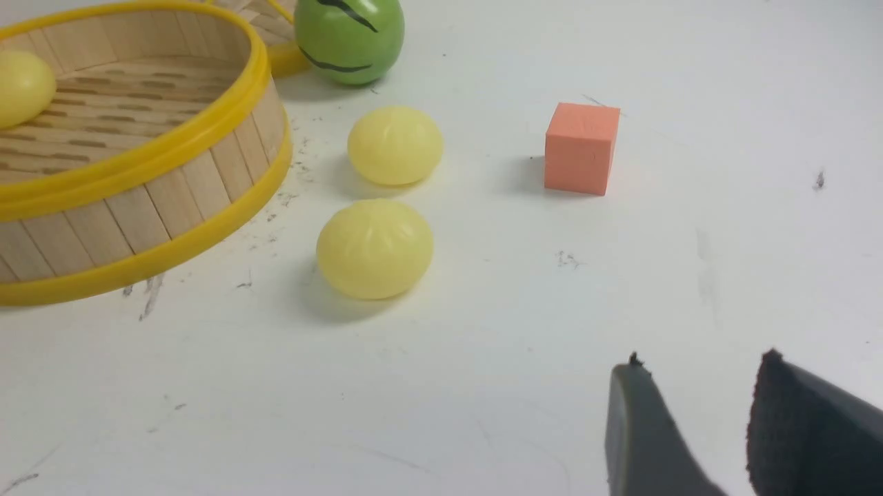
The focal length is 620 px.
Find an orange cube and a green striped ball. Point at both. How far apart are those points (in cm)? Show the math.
Orange cube: at (580, 147), depth ≈ 33.0 cm
Green striped ball: at (348, 37), depth ≈ 40.4 cm
Gap in the image plane ≈ 15.9 cm
Depth gap = 40.4 − 33.0 = 7.4 cm
Total distance = √(gap in the image plane² + depth gap²) = √(15.9² + 7.4²) = 17.5 cm
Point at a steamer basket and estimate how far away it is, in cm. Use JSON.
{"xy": [172, 200], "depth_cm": 30.9}
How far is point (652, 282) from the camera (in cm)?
30.2
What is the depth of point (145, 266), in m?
0.319
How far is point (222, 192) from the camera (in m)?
0.327
